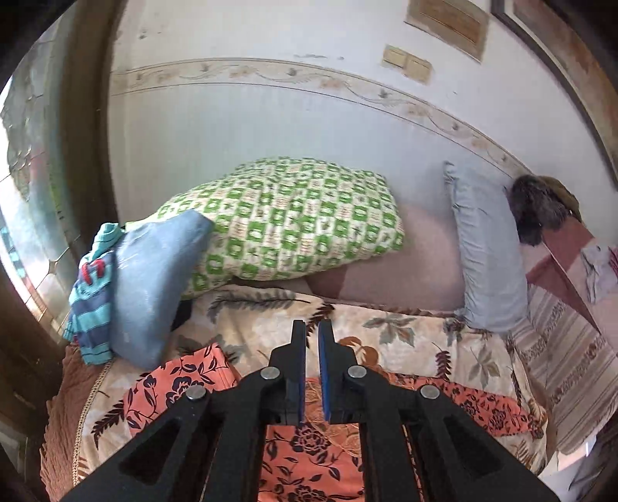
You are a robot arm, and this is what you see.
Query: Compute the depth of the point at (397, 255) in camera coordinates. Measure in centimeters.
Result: approx. 64.5 cm
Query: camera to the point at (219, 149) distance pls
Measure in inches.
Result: approx. 29.1 in
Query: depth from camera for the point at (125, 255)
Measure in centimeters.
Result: approx. 39.2 cm
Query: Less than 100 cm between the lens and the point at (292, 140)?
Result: yes
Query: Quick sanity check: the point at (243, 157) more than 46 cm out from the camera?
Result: yes
